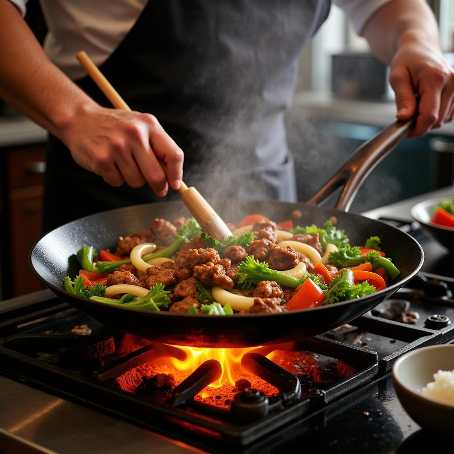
For the red bell pepper slice near 306,296 versus the wooden spoon, the deeper object is the wooden spoon.
From one end to the other, the food in wok is roughly 30.3 centimetres.
